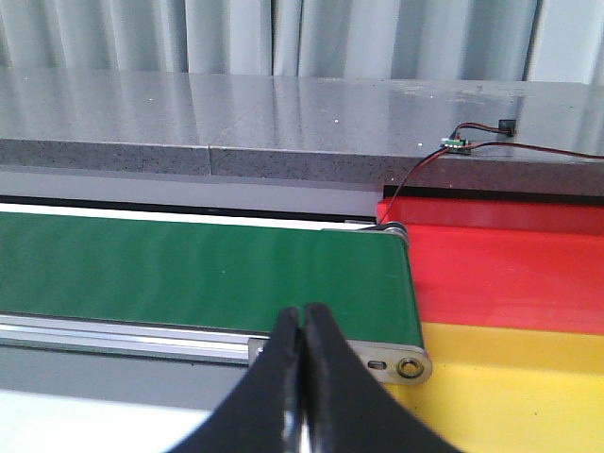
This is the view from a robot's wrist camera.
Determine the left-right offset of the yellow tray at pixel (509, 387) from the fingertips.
151 mm to the right
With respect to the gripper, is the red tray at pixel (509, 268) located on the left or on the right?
Right
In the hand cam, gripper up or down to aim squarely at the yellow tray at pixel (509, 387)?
Down
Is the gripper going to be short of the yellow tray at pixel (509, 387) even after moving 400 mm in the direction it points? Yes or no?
No
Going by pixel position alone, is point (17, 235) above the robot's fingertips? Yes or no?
Yes
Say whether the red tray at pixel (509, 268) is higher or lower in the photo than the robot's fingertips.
Higher
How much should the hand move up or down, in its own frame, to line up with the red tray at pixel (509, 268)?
156 mm down
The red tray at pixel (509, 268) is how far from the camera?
Approximately 496 mm
